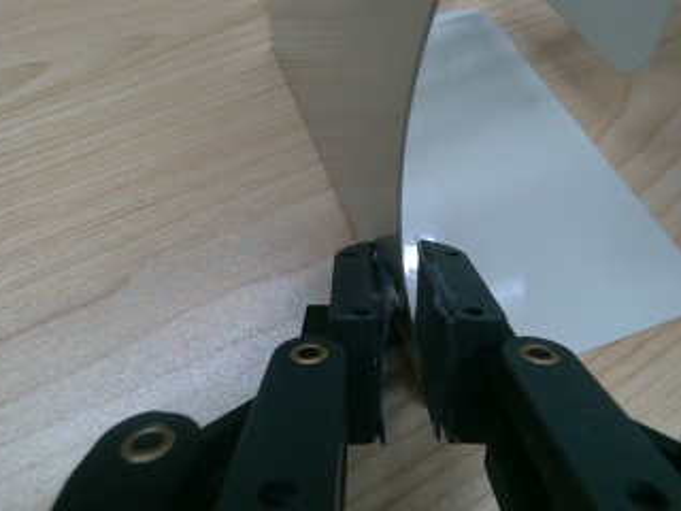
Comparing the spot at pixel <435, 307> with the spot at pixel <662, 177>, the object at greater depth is the spot at pixel <662, 177>.
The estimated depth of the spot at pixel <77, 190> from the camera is 13.0 cm.
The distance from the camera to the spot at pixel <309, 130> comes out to 14.6 cm.
